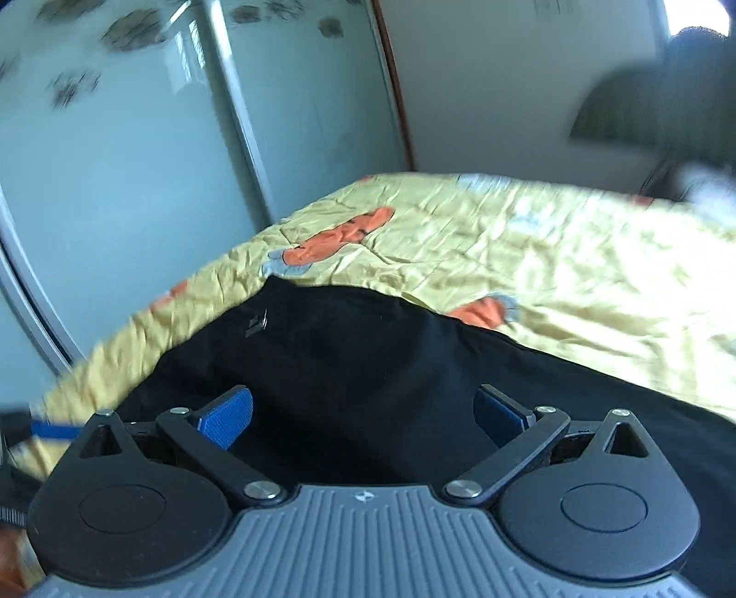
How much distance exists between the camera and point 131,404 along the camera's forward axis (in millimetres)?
312

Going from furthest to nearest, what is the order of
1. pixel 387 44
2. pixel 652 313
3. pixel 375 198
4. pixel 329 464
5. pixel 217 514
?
pixel 387 44
pixel 375 198
pixel 652 313
pixel 329 464
pixel 217 514

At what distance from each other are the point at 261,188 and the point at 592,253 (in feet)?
2.864

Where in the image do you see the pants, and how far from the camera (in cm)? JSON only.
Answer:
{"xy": [368, 368], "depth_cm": 27.6}

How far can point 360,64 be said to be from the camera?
110.6 centimetres

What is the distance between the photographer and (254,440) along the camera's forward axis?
24.9cm

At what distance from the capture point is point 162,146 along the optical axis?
0.726m

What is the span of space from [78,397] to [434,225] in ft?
1.878

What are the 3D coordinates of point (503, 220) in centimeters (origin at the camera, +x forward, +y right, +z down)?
(47.2, 20.6, -13.4)

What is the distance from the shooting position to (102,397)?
33.6 centimetres

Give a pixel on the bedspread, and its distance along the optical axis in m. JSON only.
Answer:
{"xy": [575, 276], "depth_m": 0.329}

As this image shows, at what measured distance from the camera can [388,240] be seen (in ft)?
1.625

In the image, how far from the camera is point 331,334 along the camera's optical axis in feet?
1.064

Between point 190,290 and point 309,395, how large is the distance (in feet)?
1.237

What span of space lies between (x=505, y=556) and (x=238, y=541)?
40 mm

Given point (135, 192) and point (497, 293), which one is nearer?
point (497, 293)

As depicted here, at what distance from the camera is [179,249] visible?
0.845 metres

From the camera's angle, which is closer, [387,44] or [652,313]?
[652,313]

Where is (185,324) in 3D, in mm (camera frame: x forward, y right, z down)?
(444, -256, 21)
